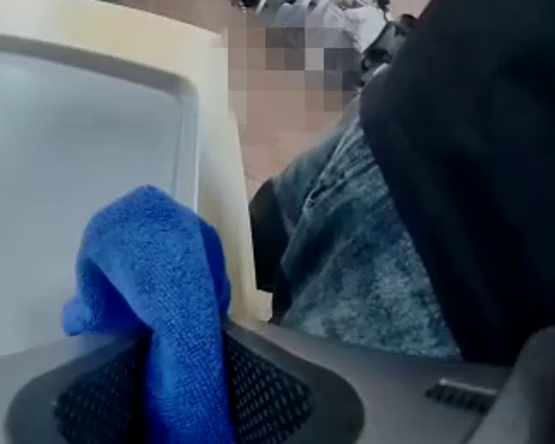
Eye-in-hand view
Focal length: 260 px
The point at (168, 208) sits 0.093 metres from the camera.
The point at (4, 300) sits 0.075 metres from the camera.
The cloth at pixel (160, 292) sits 0.079 metres from the camera.
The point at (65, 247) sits 0.107 metres from the camera.
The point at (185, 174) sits 0.179 metres from the camera.
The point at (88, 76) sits 0.168 metres from the camera.
